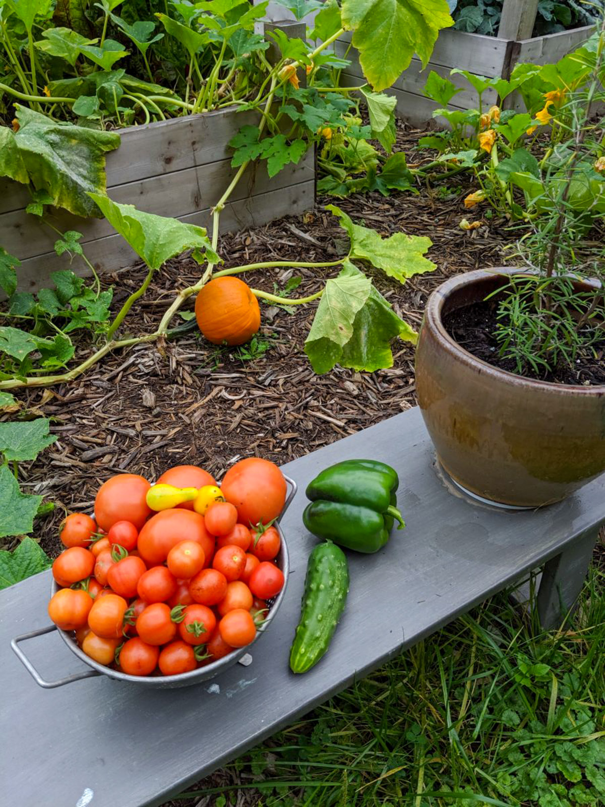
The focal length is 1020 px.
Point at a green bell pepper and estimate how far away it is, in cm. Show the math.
Position in the image: (354, 504)
Opposite edges: (302, 520), (395, 492)
Size in the image = sqrt((395 - 302)**2 + (520 - 492)**2) = 97 px
True size ~ 9.8 cm
Depth = focal length * true size / size in the image = 1020 * 9.8 / 97 = 103.1 cm
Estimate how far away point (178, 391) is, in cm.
153.2
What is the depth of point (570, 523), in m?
1.085
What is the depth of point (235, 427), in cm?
147.0
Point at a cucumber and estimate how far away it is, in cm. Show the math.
Position in the image: (320, 605)
Opposite edges: (302, 672), (335, 544)
Size in the image = sqrt((335 - 302)**2 + (672 - 544)**2) = 132 px
True size ~ 12.6 cm
Depth = focal length * true size / size in the image = 1020 * 12.6 / 132 = 97.4 cm
